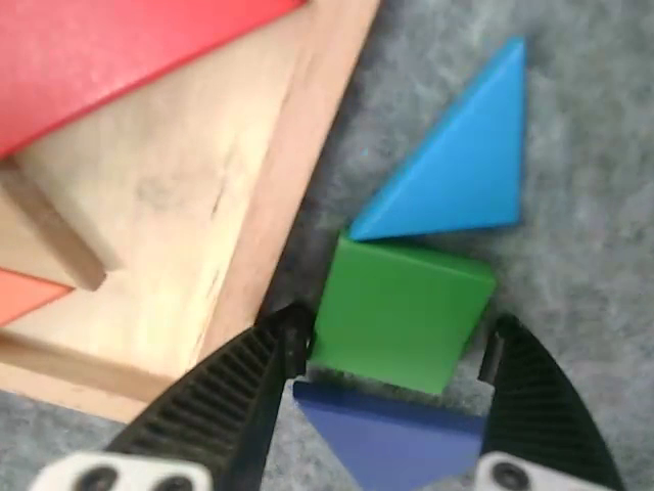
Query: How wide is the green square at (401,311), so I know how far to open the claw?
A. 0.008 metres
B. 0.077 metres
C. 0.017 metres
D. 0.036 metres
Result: D. 0.036 metres
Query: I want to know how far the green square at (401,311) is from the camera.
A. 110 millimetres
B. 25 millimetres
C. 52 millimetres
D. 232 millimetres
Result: A. 110 millimetres
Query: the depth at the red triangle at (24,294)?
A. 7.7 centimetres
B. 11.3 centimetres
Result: B. 11.3 centimetres
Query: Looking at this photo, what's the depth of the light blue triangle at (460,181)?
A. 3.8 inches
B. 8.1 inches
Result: A. 3.8 inches
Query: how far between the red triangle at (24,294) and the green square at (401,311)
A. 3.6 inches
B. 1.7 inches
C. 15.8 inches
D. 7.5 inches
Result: A. 3.6 inches
